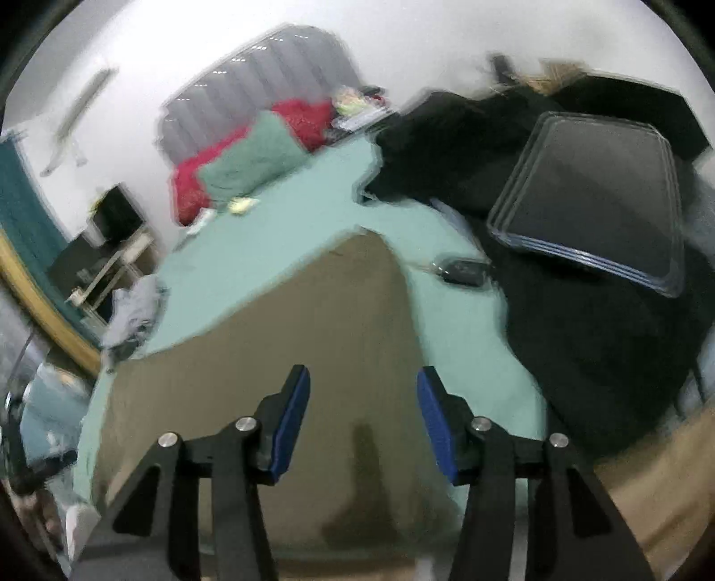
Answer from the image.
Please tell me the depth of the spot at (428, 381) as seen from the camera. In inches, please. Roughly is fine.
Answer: Around 4 in.
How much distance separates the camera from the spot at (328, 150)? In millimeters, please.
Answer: Around 1143 mm.
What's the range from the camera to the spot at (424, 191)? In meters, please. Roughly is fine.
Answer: Around 0.44 m.
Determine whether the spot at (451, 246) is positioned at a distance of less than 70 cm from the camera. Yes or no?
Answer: Yes.
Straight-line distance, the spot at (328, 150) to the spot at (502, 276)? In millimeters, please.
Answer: Around 1153 mm.
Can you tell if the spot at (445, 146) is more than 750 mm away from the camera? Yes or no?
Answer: No.
